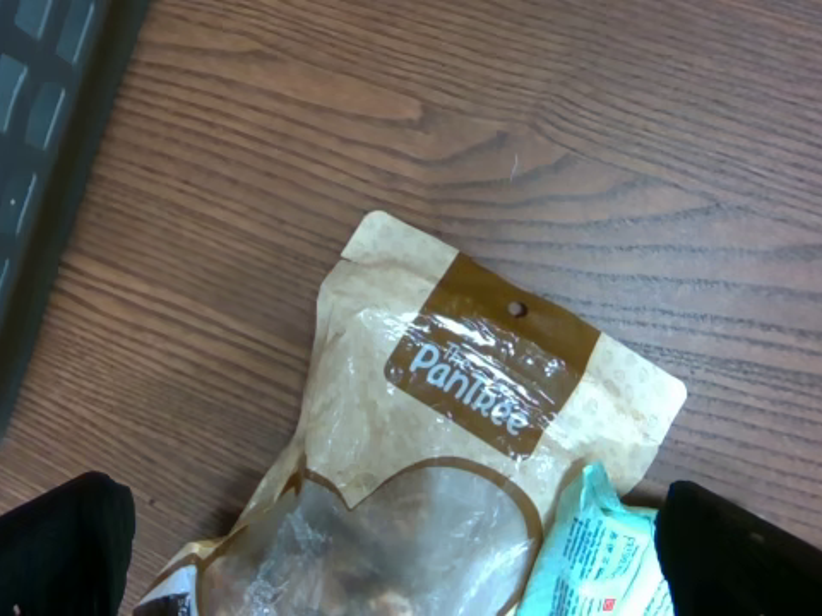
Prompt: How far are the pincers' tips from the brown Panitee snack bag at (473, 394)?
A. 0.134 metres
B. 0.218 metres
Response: A

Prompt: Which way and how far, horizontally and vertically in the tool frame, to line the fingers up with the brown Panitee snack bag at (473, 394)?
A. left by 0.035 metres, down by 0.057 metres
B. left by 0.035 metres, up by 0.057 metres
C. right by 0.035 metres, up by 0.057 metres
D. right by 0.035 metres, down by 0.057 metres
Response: D

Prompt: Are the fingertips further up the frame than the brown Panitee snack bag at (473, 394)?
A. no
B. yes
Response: A

